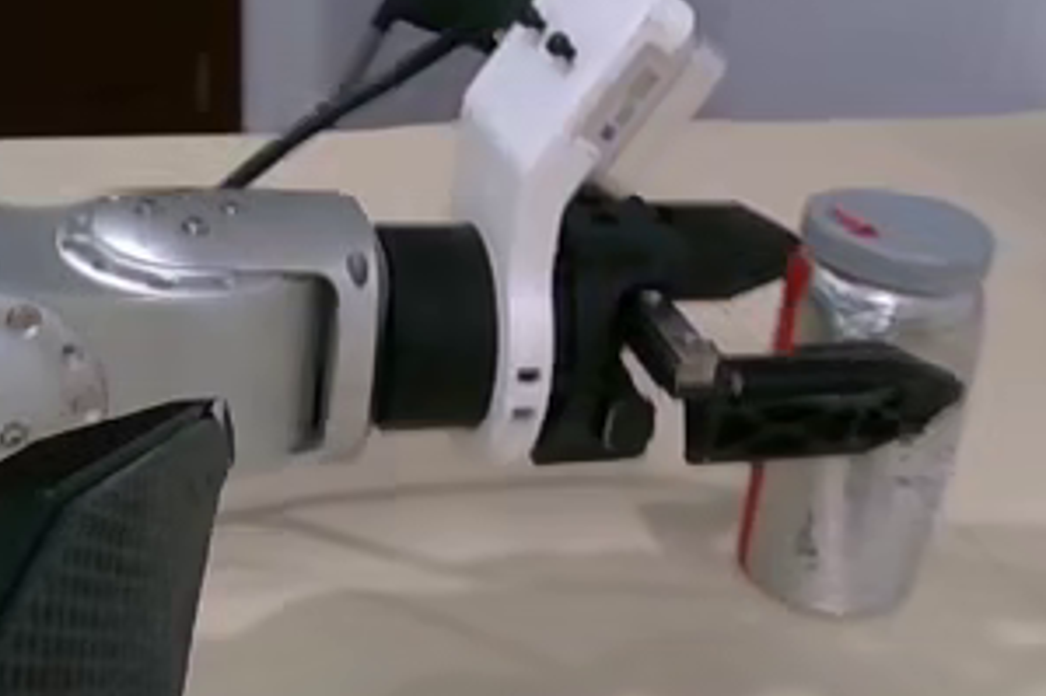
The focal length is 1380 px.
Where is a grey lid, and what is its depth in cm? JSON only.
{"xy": [886, 239], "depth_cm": 32.8}
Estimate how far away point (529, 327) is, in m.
0.28
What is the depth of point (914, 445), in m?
0.34
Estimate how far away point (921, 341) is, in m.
0.33
